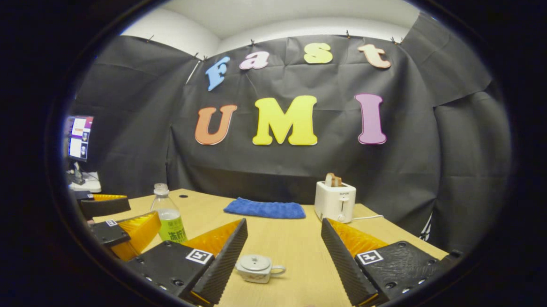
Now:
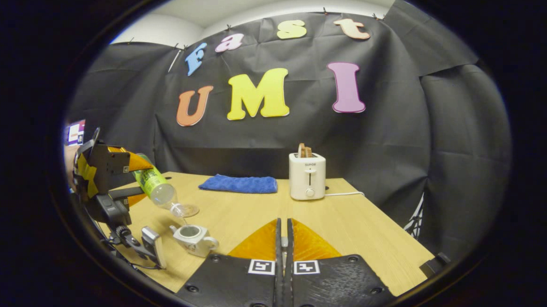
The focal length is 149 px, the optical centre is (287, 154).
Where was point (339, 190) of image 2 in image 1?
[362, 214]
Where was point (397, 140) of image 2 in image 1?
[411, 168]
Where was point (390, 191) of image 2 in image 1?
[403, 213]
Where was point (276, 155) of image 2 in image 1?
[301, 181]
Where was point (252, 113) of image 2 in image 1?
[280, 140]
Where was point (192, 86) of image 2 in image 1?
[213, 103]
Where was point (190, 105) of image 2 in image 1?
[211, 123]
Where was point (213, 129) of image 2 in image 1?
[236, 151]
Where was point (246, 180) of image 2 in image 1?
[272, 205]
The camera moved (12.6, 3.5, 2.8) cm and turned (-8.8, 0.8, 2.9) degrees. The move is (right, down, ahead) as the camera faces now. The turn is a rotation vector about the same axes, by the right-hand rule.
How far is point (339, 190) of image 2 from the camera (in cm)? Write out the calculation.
Match in image 1: (362, 214)
Lens distortion: too large to triangulate
Depth by eye ≈ 58.9 cm
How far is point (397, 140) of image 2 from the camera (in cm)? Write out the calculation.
Match in image 1: (411, 168)
Lens distortion: too large to triangulate
Depth by eye ≈ 57.0 cm
